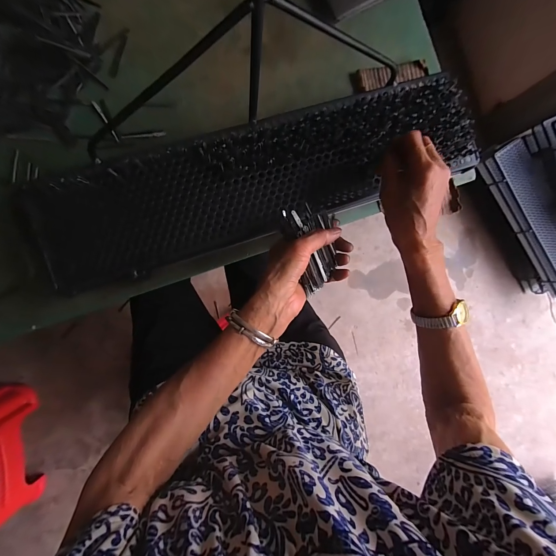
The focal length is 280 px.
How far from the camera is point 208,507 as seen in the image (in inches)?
9.34

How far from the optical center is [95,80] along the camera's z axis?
0.403m

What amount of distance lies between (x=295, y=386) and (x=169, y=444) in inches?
7.53

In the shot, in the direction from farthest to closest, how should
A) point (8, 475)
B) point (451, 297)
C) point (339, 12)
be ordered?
1. point (8, 475)
2. point (339, 12)
3. point (451, 297)

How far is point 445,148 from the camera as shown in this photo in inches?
15.48

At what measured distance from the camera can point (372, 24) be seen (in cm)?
44.8

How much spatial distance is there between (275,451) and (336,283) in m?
0.864

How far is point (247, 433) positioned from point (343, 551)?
17.6cm

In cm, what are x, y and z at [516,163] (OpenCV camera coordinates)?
(82.6, -39.6, 96.1)

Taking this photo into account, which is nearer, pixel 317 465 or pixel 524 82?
pixel 317 465

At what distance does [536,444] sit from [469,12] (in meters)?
1.773

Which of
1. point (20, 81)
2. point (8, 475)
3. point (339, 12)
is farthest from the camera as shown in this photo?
point (8, 475)

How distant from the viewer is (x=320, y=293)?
1095 millimetres

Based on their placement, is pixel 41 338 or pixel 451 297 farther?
pixel 41 338

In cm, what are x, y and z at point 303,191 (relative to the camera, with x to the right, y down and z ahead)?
(3.5, -11.7, 37.8)

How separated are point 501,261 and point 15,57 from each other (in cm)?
155.0

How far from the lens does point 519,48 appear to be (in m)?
0.990

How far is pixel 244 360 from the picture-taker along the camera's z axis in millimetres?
287

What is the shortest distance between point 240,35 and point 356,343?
1004 mm

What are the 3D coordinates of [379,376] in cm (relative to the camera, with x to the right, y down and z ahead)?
(39.5, 38.3, 108.6)

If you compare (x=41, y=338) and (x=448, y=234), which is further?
(x=448, y=234)

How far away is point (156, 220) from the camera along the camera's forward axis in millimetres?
351

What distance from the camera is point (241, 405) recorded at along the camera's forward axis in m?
0.359
